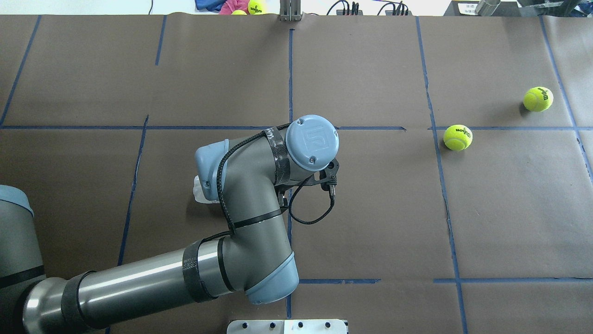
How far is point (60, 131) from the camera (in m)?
0.89
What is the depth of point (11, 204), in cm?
46.6
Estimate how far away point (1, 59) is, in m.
0.97
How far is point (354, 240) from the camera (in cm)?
78.9
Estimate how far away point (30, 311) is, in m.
0.42
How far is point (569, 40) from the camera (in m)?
1.02
